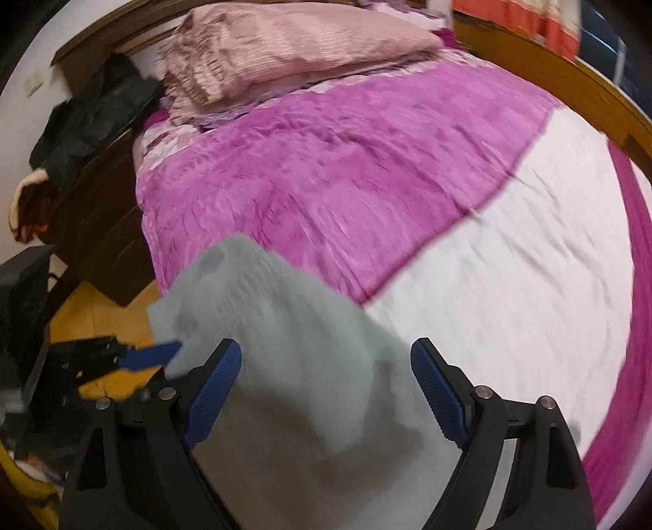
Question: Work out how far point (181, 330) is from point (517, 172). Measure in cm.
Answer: Around 46.1 centimeters.

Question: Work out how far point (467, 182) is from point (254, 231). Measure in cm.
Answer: Around 25.6 centimeters.

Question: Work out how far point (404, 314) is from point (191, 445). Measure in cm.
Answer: Around 16.2 centimeters.

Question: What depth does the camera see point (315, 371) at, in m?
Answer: Approximately 0.136 meters.

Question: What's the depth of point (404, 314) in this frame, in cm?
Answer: I'd say 18.1 centimeters.

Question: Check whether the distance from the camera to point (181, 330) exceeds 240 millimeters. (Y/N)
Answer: N

